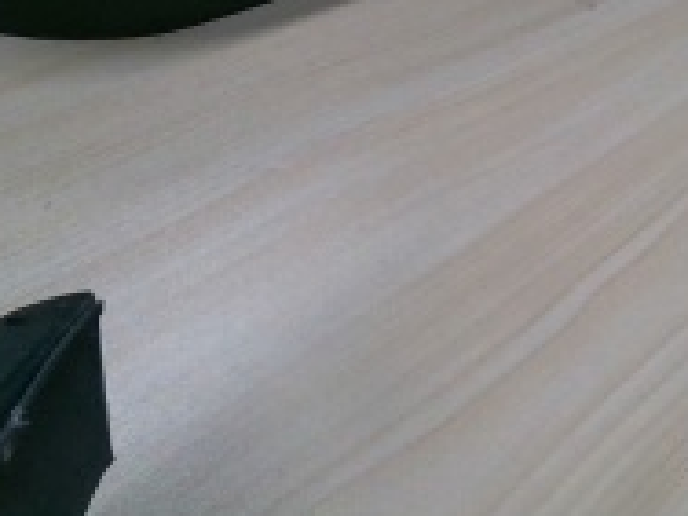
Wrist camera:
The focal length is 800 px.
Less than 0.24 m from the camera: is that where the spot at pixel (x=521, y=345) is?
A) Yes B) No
A
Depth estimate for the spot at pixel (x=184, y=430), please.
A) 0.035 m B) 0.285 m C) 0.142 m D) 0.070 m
C
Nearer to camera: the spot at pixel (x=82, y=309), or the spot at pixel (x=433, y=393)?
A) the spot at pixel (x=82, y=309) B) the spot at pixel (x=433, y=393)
A
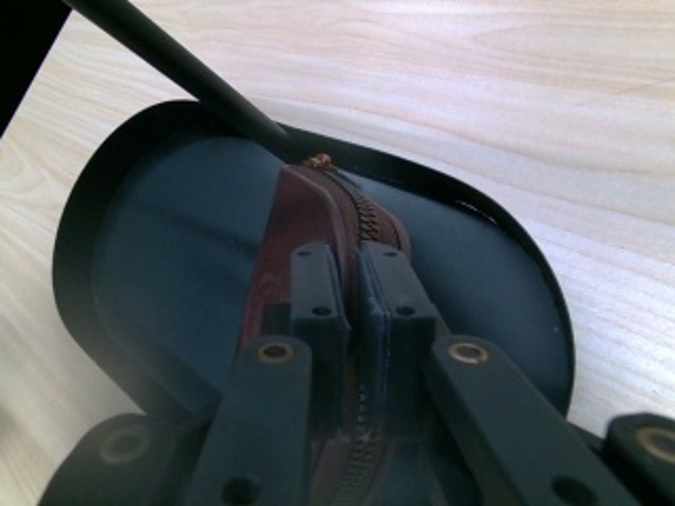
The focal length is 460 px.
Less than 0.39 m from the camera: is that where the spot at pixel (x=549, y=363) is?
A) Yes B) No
A
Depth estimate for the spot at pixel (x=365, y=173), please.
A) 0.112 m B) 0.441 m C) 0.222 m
C
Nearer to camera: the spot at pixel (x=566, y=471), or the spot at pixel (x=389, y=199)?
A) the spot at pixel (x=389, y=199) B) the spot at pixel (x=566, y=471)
B
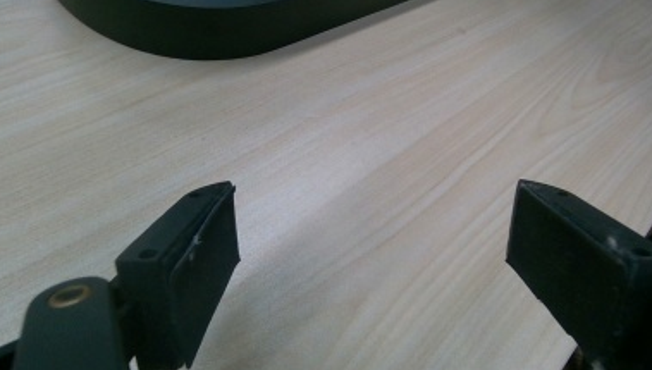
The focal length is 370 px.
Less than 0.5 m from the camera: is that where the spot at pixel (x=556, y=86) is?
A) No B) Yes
B
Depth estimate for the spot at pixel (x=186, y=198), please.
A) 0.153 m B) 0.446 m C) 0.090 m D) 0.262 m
C
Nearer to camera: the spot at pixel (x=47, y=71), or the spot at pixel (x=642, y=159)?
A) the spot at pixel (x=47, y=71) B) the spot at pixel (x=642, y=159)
A
